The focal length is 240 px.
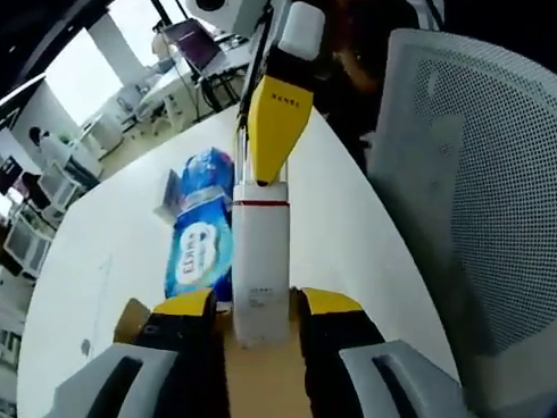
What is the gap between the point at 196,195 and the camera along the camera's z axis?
40.1cm

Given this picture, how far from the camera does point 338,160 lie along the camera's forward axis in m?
0.395

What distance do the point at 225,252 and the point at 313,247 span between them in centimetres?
11.7

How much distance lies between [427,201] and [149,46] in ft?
16.686

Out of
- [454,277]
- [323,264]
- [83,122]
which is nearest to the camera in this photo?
[454,277]

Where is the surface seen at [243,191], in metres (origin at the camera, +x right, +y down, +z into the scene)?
(-0.016, -0.008, 0.110)

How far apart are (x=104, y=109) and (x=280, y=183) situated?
5407 millimetres

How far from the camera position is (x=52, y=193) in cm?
187.7

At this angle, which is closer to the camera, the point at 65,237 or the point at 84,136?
the point at 65,237

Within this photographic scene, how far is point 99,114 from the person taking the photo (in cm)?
368.1

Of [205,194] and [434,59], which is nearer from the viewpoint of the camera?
[434,59]

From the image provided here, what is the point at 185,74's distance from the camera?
174.4 cm

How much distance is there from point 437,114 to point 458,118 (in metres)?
0.030

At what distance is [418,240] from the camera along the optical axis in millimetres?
268

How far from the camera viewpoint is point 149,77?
3.417 meters

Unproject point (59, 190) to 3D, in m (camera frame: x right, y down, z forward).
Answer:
(-2.625, -0.144, 1.996)

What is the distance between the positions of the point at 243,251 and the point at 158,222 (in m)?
0.445

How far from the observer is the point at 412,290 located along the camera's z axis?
0.230 m

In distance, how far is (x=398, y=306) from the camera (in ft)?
0.742

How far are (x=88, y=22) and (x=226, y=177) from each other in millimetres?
5453

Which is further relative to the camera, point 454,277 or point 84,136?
point 84,136

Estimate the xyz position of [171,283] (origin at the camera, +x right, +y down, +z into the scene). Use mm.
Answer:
(-152, 111, 311)

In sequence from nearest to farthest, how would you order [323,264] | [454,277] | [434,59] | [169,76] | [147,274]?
[434,59] → [454,277] → [323,264] → [147,274] → [169,76]
